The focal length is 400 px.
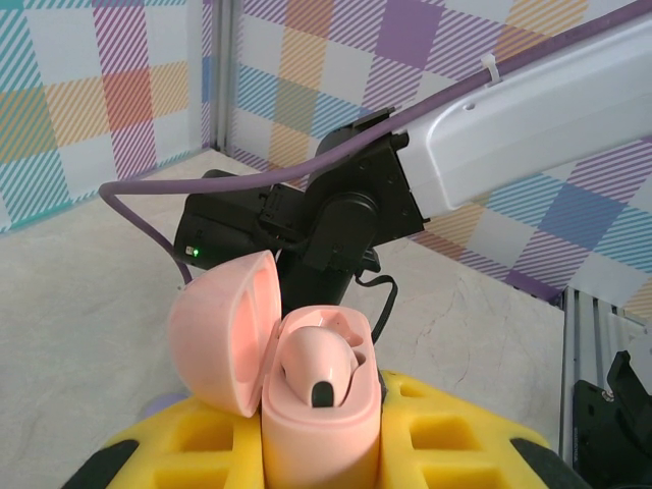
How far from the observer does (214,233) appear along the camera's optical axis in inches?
10.49

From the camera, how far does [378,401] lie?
0.07 m

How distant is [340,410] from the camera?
0.06 meters

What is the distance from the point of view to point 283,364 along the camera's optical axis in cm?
7.3

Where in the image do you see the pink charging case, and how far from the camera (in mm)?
(316, 428), 61 mm

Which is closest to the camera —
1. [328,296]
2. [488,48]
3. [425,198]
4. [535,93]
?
[535,93]

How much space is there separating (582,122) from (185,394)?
396 mm

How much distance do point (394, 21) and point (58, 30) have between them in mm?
472

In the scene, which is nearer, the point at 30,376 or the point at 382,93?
the point at 30,376

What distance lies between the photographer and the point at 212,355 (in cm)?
6.6

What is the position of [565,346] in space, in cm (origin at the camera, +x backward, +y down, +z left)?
(-55.6, 14.2, -34.5)

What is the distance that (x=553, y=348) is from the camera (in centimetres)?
55.0

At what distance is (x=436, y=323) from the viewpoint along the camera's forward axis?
1.796 ft

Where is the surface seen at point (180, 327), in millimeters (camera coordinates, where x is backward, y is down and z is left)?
(-68, 14, 24)

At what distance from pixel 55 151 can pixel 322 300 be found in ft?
1.67

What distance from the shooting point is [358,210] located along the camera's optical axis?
0.22 m

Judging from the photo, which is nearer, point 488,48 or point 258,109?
point 488,48

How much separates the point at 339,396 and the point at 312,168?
169 millimetres
